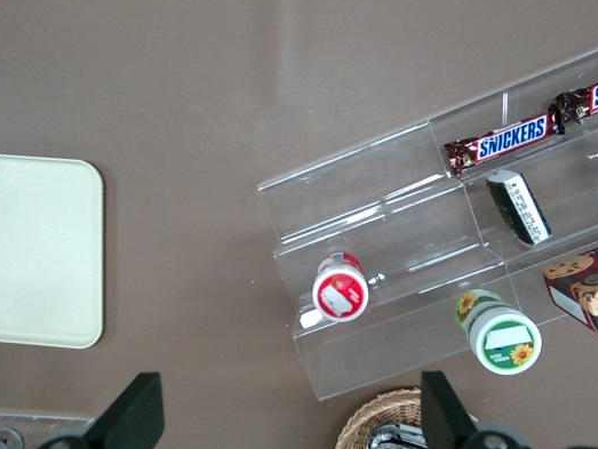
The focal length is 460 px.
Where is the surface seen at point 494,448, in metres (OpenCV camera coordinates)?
(0.042, 0.048, 0.096)

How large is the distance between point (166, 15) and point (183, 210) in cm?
24.1

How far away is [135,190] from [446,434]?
1.839 feet

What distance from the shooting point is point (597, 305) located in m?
0.343

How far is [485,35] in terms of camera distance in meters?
0.532

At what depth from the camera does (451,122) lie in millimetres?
546

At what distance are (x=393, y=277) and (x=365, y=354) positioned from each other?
113mm

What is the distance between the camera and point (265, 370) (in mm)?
623

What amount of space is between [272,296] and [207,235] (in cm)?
11.7

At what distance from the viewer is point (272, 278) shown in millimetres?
603

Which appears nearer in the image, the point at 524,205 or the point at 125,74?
the point at 524,205

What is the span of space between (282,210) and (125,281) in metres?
0.234

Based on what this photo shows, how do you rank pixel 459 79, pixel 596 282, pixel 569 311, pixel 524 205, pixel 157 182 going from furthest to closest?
1. pixel 157 182
2. pixel 459 79
3. pixel 524 205
4. pixel 569 311
5. pixel 596 282

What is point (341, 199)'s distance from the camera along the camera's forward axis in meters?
0.575

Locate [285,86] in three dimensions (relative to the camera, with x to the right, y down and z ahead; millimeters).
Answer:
(-17, -172, 563)

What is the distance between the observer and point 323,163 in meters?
0.570

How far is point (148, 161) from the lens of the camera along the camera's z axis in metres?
0.596

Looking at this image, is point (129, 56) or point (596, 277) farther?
point (129, 56)

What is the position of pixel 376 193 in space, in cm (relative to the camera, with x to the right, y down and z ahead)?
(9.8, -3.9, 56.9)

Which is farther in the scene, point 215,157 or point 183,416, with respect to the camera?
point 183,416

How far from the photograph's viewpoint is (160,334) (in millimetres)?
629

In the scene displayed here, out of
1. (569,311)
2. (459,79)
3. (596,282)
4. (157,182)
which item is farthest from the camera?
(157,182)

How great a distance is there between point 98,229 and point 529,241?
0.523 metres
